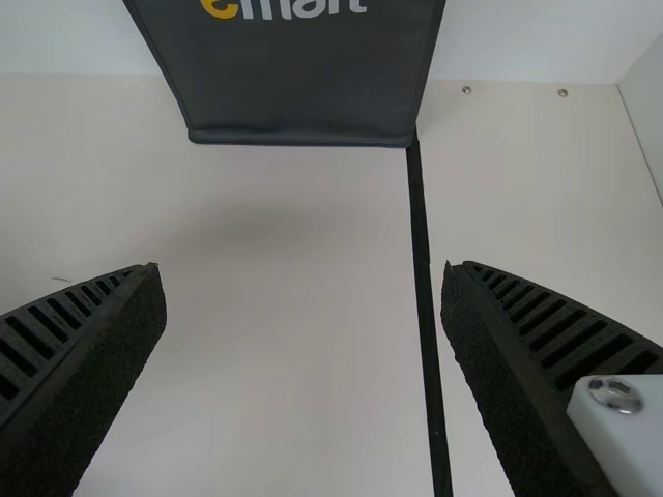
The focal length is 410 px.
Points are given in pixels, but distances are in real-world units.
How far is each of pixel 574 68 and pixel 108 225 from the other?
0.66 meters

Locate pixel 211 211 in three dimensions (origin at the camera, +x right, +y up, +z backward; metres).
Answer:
(-0.146, 0.044, -0.494)

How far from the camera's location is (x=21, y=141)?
1.758ft

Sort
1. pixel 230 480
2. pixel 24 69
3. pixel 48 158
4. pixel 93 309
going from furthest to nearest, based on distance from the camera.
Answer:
1. pixel 24 69
2. pixel 48 158
3. pixel 230 480
4. pixel 93 309

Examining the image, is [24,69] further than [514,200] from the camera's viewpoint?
Yes

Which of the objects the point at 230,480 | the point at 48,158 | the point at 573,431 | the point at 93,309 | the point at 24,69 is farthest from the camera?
the point at 24,69

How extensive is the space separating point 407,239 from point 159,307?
395 millimetres

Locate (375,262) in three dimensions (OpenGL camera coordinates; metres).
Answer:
(0.050, -0.017, -0.469)

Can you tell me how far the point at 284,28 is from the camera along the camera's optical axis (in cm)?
38.2

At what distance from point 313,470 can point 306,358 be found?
104mm

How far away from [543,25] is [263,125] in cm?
37.9

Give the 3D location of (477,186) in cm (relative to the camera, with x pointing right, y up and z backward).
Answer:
(18.3, 7.7, -51.5)

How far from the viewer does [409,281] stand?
460 millimetres

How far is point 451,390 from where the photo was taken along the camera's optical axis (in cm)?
41.0

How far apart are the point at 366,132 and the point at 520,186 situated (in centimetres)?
20.9

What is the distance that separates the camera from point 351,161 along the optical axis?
0.53 meters

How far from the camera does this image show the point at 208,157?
1.731ft

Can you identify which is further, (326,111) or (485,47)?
(485,47)

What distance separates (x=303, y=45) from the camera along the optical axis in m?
0.40

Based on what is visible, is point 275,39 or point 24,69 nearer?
point 275,39

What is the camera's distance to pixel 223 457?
0.38 meters

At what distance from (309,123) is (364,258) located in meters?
0.19

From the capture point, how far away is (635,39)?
0.53m
